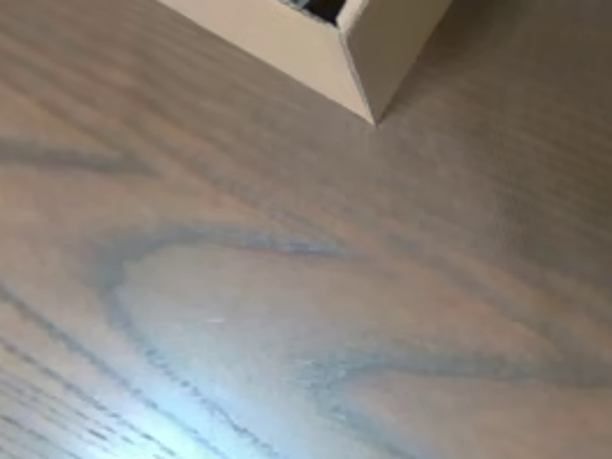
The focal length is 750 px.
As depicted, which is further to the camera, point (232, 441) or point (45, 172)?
point (45, 172)

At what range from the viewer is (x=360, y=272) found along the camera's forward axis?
28.4 centimetres

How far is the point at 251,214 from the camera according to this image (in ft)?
0.962

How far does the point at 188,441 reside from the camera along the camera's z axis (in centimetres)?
28.9

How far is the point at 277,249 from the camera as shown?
290 millimetres

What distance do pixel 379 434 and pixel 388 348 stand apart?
0.031 metres

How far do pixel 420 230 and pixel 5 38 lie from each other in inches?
7.51

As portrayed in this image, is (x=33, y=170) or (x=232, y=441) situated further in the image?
(x=33, y=170)

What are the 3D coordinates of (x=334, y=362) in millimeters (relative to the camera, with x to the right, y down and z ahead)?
(11, 50, 282)

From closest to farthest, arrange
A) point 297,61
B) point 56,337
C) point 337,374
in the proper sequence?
point 297,61 < point 337,374 < point 56,337

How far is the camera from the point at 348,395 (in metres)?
0.280

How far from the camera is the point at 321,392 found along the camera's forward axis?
0.926 feet

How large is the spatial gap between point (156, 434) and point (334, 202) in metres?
0.112

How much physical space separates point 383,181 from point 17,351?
160 mm

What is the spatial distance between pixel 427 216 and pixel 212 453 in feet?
0.396

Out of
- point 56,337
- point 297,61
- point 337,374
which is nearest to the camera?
point 297,61

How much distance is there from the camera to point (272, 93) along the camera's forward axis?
29.6cm

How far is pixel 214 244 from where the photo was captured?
0.295 meters

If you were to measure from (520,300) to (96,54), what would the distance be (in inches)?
7.67

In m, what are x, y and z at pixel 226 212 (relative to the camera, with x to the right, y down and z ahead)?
(-0.031, -0.007, 0.295)

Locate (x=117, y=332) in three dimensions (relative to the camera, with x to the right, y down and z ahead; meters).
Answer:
(-0.073, 0.040, 0.298)

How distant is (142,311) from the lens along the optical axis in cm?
29.7
